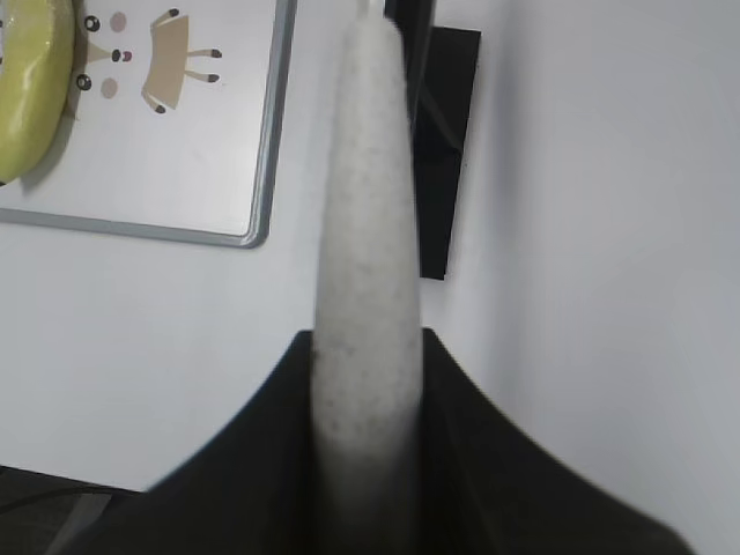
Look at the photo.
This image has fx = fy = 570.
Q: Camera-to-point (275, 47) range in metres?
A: 0.358
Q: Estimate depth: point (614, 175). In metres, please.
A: 0.346
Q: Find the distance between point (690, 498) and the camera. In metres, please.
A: 0.338
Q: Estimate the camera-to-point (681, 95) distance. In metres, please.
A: 0.345
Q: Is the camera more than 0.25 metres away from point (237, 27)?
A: yes
